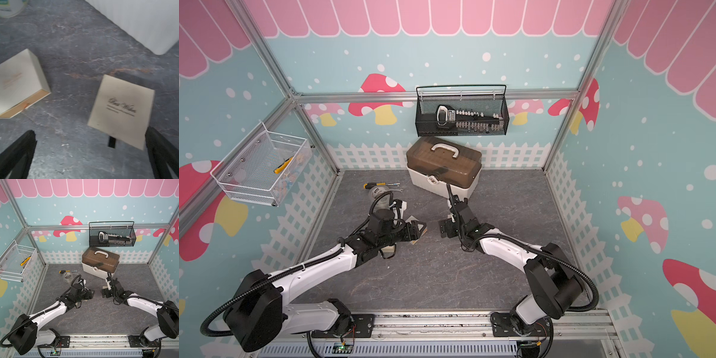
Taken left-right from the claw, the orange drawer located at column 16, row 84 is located 5.2 inches left.
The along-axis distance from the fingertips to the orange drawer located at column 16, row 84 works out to 4.5 inches.
